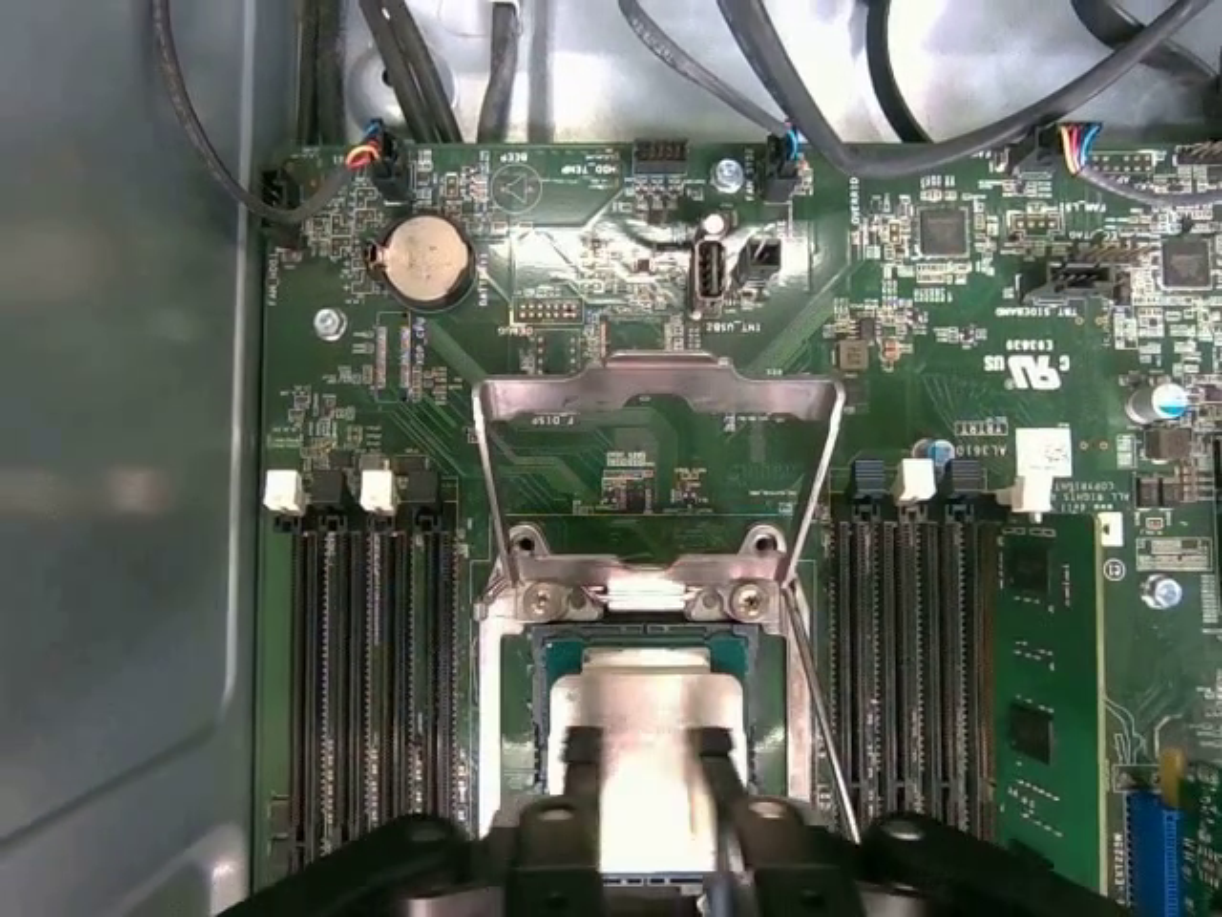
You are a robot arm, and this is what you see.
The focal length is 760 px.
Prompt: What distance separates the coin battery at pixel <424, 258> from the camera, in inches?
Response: About 7in

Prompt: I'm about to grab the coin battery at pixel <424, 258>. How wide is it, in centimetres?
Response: About 2cm

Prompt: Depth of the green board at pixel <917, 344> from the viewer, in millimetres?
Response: About 179mm

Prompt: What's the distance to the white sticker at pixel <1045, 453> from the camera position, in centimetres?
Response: About 18cm

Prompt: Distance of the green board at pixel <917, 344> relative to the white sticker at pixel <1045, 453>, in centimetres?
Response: About 4cm

